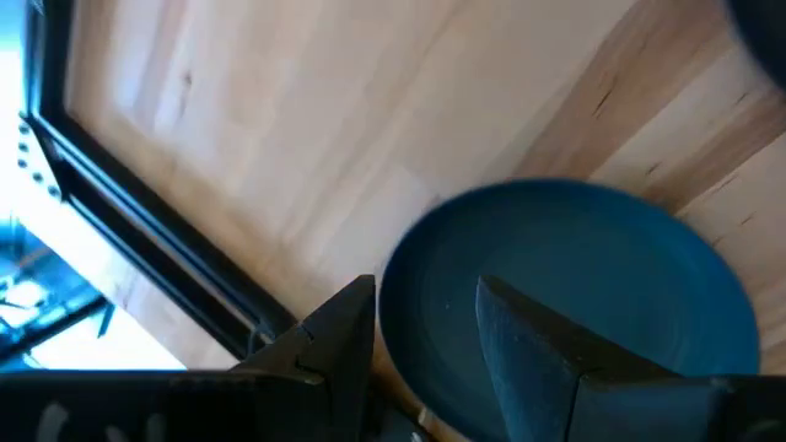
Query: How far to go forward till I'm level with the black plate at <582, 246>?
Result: 4.3 inches
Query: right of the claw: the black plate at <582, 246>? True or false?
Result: true
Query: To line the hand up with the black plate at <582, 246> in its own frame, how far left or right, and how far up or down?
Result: right 3.7 inches; down 1.2 inches
